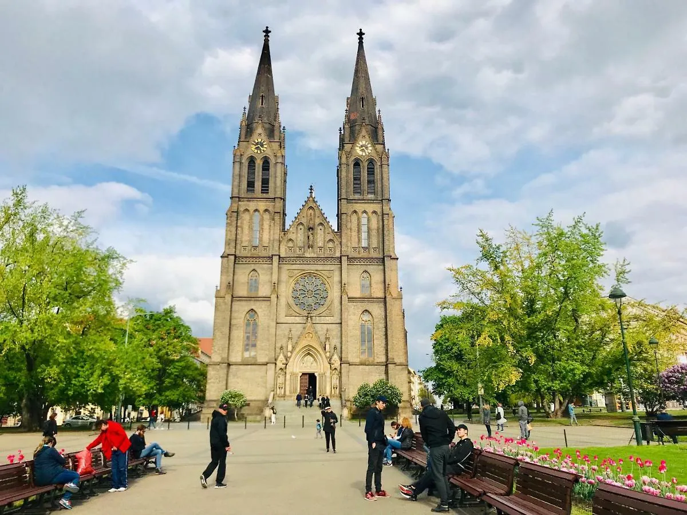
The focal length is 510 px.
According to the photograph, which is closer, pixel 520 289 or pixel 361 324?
pixel 520 289

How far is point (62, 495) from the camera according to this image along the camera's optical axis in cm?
945

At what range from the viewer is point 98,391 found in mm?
27500

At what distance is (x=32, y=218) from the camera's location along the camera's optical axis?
29.5m

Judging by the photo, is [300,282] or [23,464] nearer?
[23,464]

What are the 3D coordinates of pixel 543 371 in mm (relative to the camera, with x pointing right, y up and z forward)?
(11467, -6564, 29172)

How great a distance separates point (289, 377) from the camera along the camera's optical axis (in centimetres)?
4512

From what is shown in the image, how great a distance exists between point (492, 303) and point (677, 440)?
15287 millimetres

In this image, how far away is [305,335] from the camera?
46219 mm

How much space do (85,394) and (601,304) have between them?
30.8 metres

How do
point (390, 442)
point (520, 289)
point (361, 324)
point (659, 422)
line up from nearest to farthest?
point (390, 442) → point (659, 422) → point (520, 289) → point (361, 324)

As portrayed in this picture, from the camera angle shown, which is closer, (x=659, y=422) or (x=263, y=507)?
(x=263, y=507)

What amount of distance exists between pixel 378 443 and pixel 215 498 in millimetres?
3089

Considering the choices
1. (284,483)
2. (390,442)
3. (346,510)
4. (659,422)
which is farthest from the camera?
(659,422)

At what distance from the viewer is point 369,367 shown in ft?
150

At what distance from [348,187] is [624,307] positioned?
28.5m

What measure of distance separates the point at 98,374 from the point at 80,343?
2.26m

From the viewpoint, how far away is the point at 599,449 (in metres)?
14.5

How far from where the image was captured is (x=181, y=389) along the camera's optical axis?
47438 millimetres

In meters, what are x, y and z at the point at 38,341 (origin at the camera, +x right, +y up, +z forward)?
(-16.66, -4.61, 27.69)

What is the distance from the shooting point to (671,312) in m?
29.1

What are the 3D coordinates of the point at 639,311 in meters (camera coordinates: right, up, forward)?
(18.61, -3.37, 31.94)

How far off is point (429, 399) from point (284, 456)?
23.9 feet
